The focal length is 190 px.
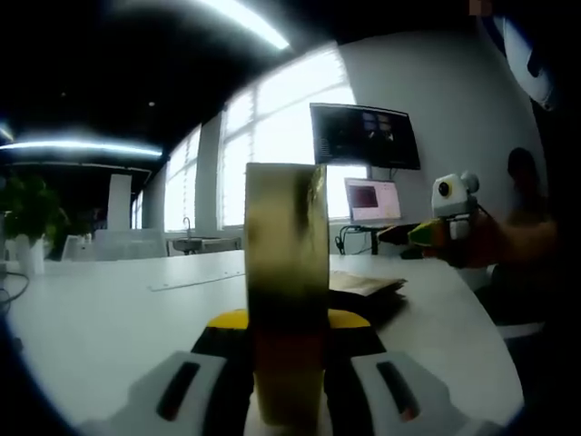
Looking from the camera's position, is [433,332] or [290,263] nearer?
[290,263]

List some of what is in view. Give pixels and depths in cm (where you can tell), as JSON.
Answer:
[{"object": "table", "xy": [109, 310]}, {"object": "tall golden-brown mask box", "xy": [285, 272], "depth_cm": 8.1}]

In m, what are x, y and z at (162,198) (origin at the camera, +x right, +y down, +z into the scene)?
(-3.491, -0.603, 4.347)

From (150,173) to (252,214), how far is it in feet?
22.28

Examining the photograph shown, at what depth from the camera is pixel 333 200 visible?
1486 millimetres

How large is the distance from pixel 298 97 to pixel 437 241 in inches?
84.25

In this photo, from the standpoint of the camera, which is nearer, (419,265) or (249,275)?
(249,275)

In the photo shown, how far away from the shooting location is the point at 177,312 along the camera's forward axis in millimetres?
249

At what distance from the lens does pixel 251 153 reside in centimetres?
224.1

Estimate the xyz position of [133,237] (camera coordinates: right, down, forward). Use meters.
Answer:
(-0.926, 0.098, 0.844)

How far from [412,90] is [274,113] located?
1.55m

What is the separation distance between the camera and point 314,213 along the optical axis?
0.271 feet

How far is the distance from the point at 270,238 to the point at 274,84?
2660 millimetres

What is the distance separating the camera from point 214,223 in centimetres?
272.0

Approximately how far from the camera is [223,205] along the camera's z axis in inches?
104.33

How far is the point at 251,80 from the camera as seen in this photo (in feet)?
7.74

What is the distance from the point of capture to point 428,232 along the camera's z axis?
172 mm

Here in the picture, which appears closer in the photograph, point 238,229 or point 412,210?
point 412,210
